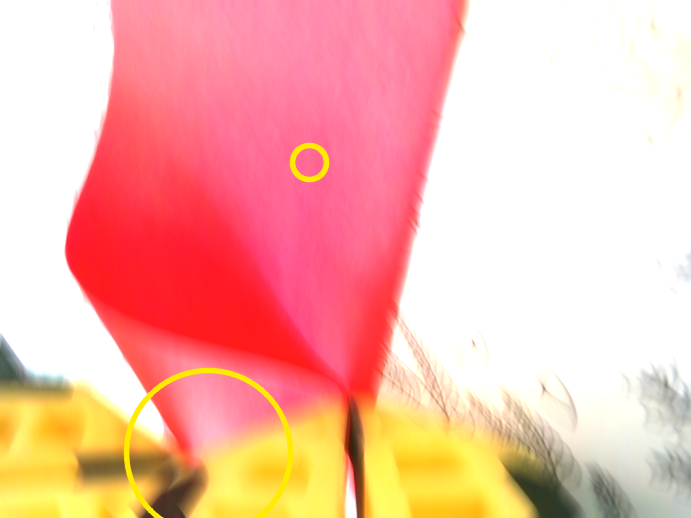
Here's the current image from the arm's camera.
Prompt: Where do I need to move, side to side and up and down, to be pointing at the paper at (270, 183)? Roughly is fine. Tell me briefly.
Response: The move is 2 cm left and 5 cm up.

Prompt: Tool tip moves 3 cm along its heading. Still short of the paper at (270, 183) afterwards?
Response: no

